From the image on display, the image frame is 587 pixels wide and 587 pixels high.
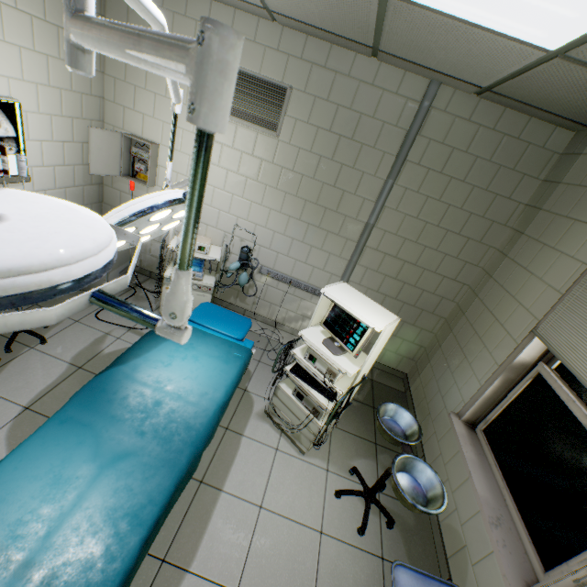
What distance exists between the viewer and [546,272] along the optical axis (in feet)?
7.96

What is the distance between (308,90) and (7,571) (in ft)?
12.5

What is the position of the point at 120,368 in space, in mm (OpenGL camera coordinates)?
(-1101, -476, -1869)

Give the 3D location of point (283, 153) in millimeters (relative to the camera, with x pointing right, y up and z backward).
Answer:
(-108, 1575, -3305)

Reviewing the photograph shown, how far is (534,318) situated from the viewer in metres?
2.36

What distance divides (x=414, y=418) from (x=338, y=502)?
3.13 ft

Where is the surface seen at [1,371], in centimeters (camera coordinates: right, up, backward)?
(-250, -67, -251)

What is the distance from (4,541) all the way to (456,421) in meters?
3.04

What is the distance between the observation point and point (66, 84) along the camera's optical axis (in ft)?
9.75

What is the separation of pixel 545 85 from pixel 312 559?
3.70 meters

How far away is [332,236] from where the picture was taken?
3.59m

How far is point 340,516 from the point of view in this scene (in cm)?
239

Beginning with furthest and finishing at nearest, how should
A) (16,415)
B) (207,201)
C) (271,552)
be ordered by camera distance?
1. (207,201)
2. (16,415)
3. (271,552)

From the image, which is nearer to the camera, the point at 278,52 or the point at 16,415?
the point at 16,415

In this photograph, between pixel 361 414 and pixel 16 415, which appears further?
pixel 361 414

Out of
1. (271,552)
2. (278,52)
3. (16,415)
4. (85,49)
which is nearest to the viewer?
(85,49)

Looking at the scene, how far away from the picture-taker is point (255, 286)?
3.84 metres

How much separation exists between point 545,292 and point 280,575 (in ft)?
9.40

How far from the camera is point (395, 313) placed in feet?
12.6

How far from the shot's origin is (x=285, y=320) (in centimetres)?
424

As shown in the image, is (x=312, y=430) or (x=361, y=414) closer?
(x=312, y=430)

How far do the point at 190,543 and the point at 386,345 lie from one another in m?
3.06

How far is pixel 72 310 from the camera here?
0.63 metres
